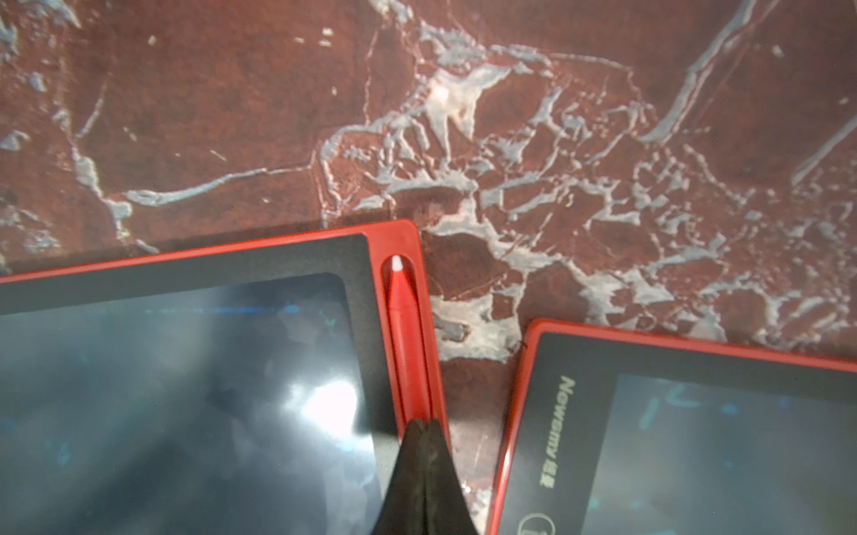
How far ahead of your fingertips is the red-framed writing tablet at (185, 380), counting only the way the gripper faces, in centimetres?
Looks like 1.0 centimetres.
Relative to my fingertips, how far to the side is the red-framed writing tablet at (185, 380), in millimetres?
Just about 79 millimetres left.
